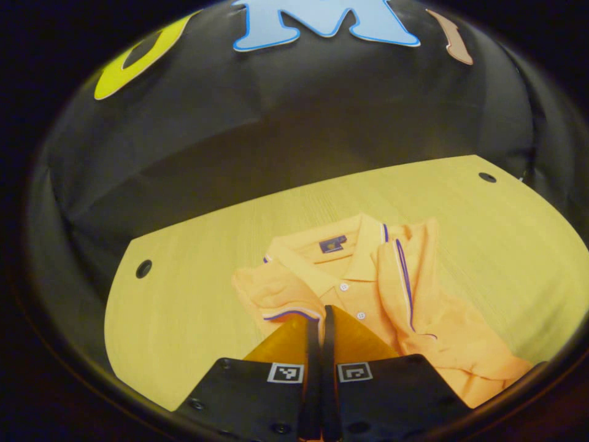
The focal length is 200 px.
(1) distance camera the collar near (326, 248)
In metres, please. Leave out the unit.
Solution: 0.285
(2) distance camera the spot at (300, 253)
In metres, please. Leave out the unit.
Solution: 0.287
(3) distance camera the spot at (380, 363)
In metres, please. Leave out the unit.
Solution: 0.057
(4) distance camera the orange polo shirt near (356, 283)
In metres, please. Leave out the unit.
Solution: 0.225
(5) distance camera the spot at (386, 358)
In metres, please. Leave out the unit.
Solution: 0.060
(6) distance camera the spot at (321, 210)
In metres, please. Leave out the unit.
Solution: 0.373
